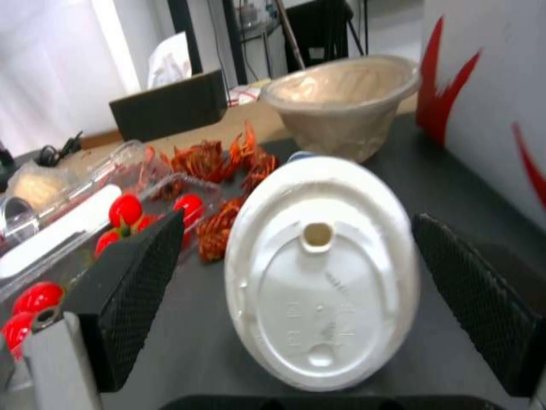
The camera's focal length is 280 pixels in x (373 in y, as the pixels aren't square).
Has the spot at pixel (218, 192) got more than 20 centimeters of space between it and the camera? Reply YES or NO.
YES.
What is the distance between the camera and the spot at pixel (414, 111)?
~38.4 centimeters.
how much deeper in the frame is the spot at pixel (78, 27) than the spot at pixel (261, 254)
~47.3 centimeters.
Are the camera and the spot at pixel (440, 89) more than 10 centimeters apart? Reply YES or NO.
YES.
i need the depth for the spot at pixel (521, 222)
~19.3 centimeters.
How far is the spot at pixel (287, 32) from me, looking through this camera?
~227.1 centimeters.
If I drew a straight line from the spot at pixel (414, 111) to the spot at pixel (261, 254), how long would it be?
~35.1 centimeters.
